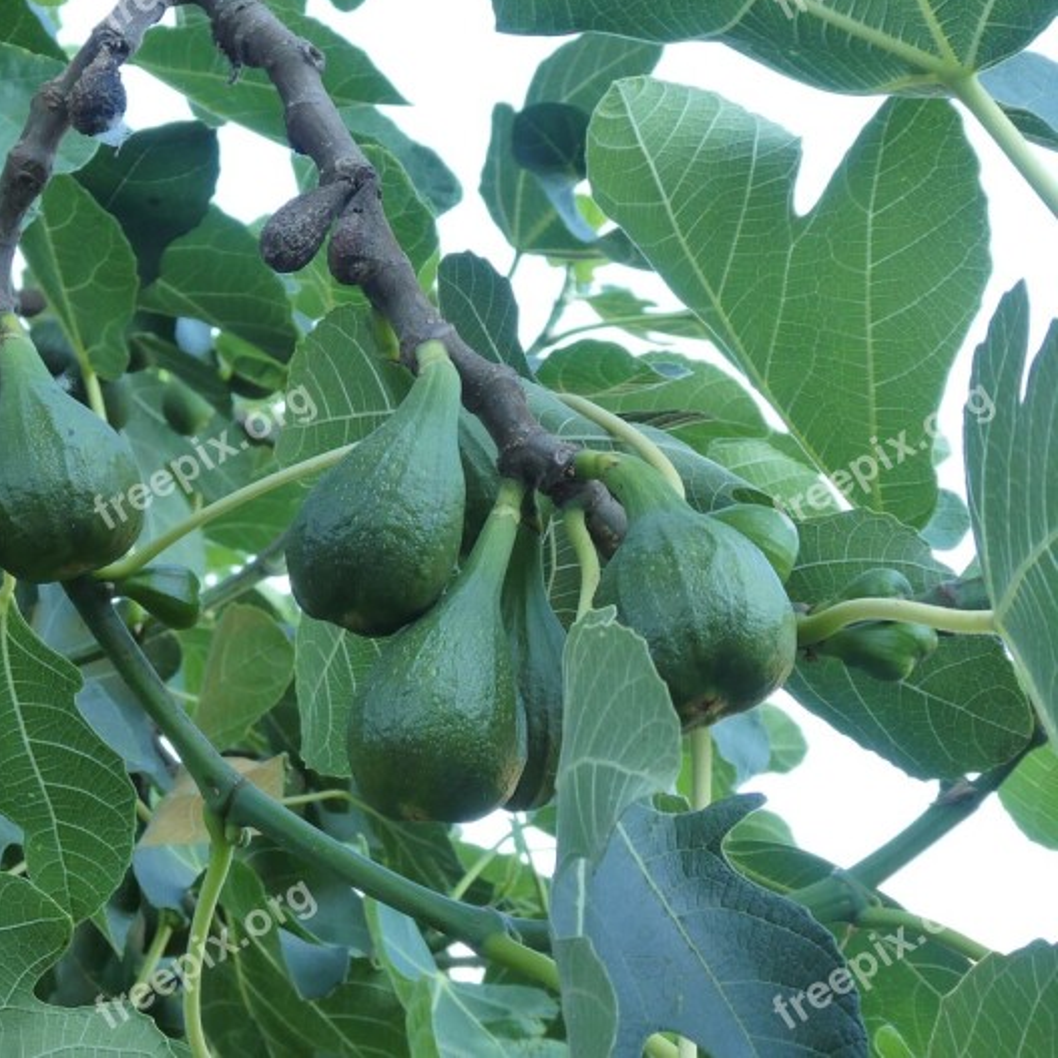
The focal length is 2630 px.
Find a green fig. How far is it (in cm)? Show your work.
Position in the image: (446, 695)
Edge pixels: (410, 816), (510, 482)
Size in the image = √((510 − 410)² + (816 − 482)²) = 349 px
Physical size ≈ 7.1 cm
Depth = focal length × physical size / size in the image = 2630 × 7.1 / 349 = 53.5 cm
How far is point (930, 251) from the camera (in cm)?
65.2
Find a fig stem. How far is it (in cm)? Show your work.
Position in the image: (290, 824)
Edge pixels: (65, 587), (559, 984)
Size in the image = √((559 − 65)² + (984 − 587)²) = 634 px
Physical size ≈ 13.8 cm
Depth = focal length × physical size / size in the image = 2630 × 13.8 / 634 = 57.2 cm
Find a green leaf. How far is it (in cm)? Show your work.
Position in the image: (812, 268)
Edge pixels: (623, 83), (940, 396)
Size in the image = √((940 − 623)² + (396 − 83)²) = 445 px
Physical size ≈ 11.2 cm
Depth = focal length × physical size / size in the image = 2630 × 11.2 / 445 = 66.2 cm
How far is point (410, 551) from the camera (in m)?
0.543
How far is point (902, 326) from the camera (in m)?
0.660
